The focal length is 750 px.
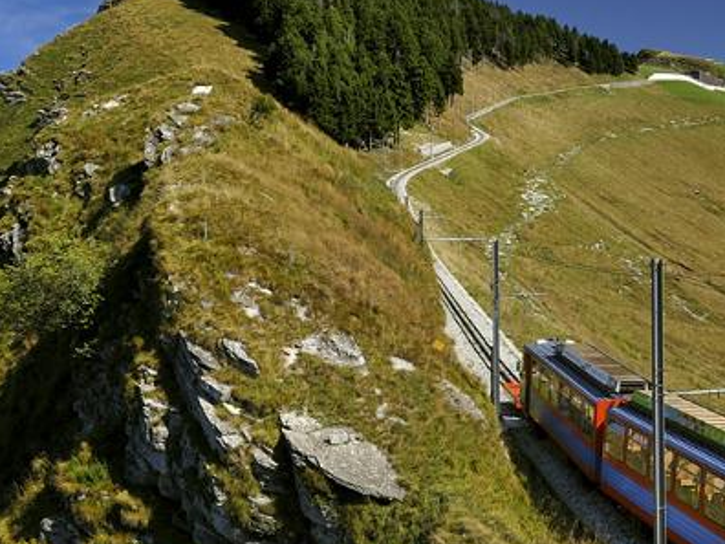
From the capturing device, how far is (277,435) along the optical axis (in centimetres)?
2060

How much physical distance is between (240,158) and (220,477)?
18.2 metres

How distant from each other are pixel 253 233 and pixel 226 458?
27.4 ft

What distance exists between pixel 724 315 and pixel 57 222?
1803 inches

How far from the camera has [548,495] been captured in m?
26.0

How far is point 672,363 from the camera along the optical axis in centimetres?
4399

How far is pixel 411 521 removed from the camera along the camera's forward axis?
1941 centimetres

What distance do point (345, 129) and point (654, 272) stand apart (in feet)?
174

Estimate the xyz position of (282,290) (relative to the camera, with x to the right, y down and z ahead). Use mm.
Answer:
(-2548, 553, 24116)

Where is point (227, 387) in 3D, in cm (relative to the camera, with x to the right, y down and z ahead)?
(-374, 318, 2110)

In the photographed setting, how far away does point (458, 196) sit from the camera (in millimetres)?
64955

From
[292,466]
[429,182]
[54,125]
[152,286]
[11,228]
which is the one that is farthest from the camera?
[429,182]

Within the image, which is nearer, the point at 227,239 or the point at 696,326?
the point at 227,239

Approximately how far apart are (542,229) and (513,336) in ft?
78.2

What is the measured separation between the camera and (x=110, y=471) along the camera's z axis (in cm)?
2204

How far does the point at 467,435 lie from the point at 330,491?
4.88m

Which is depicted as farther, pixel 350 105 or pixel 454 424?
pixel 350 105

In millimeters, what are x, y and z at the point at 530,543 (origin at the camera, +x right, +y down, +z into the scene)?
(4253, 6833, 19377)

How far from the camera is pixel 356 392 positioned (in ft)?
72.3

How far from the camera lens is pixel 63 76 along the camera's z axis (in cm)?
6877

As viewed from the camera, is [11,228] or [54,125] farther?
[54,125]

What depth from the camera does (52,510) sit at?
21.7 m

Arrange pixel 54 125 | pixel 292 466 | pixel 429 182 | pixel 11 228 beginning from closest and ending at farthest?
pixel 292 466, pixel 11 228, pixel 54 125, pixel 429 182
